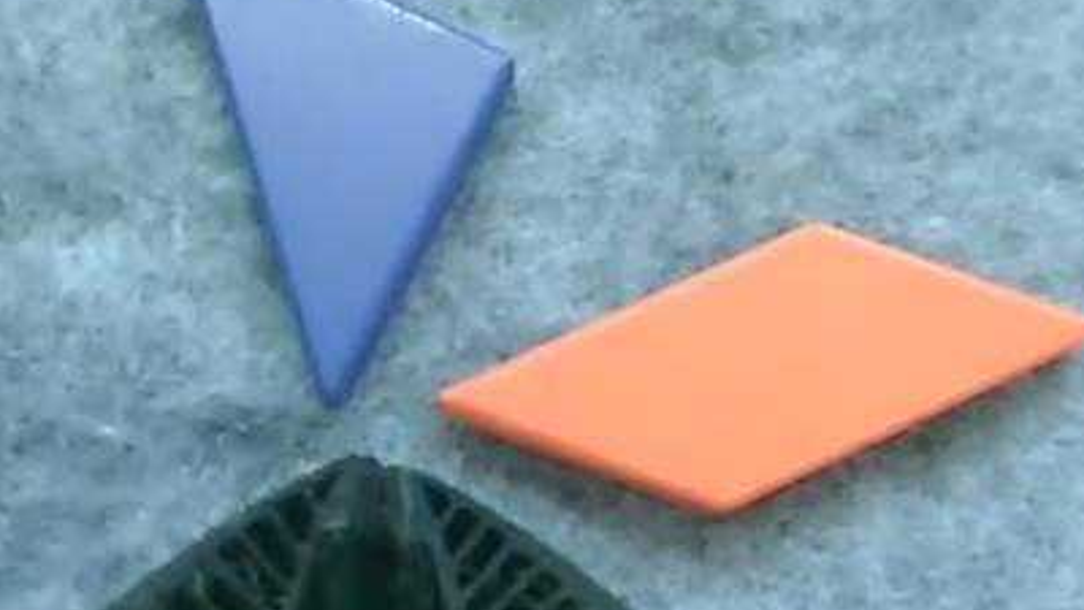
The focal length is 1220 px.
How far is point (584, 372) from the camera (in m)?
0.136
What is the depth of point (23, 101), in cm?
15.3
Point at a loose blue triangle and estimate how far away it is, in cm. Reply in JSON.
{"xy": [350, 142], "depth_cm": 14.2}
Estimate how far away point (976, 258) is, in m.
0.146
